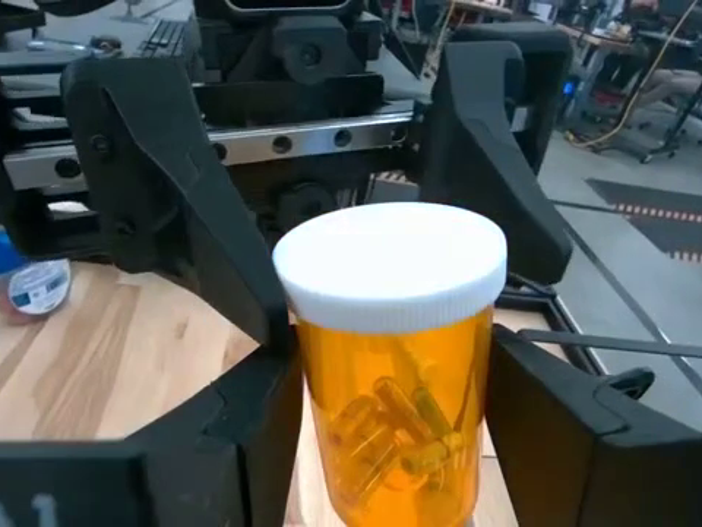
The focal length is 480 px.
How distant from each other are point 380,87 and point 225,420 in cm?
12.6

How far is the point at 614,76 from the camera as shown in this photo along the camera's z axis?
466.2cm

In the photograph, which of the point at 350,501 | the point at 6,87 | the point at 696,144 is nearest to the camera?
the point at 350,501

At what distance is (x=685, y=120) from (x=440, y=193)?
564.1cm

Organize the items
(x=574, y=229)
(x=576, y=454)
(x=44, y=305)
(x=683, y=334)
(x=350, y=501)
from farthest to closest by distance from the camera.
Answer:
(x=574, y=229)
(x=683, y=334)
(x=44, y=305)
(x=350, y=501)
(x=576, y=454)

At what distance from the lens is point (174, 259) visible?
0.131m

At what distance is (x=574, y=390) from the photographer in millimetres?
72

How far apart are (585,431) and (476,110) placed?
0.097m

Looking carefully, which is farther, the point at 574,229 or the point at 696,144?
the point at 696,144

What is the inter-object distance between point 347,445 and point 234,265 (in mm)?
41

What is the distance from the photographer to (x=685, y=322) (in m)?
2.344

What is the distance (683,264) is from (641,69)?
257.1 cm

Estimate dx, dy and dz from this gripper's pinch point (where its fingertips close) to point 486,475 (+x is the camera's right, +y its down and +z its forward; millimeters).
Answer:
(99, 148, 263)

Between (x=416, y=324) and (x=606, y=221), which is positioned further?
(x=606, y=221)

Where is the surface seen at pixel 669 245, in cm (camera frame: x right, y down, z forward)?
(205.2, -11.8, 306.3)

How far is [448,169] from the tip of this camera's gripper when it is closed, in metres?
0.061

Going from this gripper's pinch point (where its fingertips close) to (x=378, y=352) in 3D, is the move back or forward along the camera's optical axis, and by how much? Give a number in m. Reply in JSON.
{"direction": "back", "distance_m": 0.029}

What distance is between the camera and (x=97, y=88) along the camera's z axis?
0.107 meters

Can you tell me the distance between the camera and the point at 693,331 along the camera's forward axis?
90.48 inches

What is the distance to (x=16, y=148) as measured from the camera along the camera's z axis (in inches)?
4.98

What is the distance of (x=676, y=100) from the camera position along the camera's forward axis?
4.505 metres

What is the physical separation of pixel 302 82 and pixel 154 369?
375 mm

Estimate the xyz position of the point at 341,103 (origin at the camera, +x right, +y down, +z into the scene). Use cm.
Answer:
(-0.3, -5.3, 15.5)

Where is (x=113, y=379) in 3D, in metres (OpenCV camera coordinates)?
(-0.217, 0.106, 0.422)

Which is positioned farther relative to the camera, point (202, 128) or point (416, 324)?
point (202, 128)

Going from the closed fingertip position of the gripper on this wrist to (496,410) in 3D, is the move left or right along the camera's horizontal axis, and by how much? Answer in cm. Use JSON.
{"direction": "right", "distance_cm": 2.0}

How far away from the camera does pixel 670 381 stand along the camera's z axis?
199.8 centimetres
